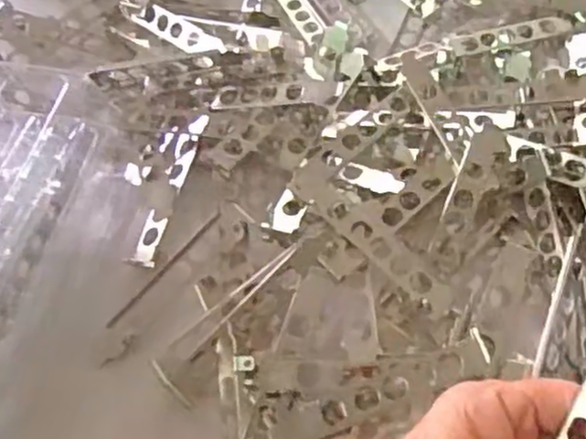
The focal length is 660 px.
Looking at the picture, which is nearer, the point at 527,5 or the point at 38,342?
the point at 38,342

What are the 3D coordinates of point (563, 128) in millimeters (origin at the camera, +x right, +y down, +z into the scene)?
(175, -59, 408)

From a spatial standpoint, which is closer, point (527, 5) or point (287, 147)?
point (287, 147)

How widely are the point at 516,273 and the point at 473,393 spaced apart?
13.7 cm

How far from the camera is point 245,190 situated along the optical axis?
0.451m

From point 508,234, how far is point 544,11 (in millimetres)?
200

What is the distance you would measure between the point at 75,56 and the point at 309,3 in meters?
0.190

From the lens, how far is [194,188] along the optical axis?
0.444m

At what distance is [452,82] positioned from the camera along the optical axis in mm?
475

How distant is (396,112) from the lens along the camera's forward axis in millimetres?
446

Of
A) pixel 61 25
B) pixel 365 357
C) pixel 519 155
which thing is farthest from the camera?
pixel 61 25

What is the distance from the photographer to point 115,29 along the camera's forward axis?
528 millimetres

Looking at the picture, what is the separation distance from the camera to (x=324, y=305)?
0.382 meters

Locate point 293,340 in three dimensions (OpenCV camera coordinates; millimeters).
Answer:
(1, 66, 376)

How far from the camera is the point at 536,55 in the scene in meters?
0.472

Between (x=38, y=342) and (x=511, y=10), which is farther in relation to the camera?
(x=511, y=10)

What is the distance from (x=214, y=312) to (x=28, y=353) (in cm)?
10.1

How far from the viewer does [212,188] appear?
444 millimetres

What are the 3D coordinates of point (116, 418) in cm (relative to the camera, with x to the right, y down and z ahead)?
(-9.7, 10.9, 39.4)

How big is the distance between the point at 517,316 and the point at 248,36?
0.268 meters

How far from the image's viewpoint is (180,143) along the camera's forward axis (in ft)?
1.521

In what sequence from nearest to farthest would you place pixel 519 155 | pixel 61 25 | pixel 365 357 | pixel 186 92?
pixel 365 357
pixel 519 155
pixel 186 92
pixel 61 25

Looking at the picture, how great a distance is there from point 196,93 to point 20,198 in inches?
5.68
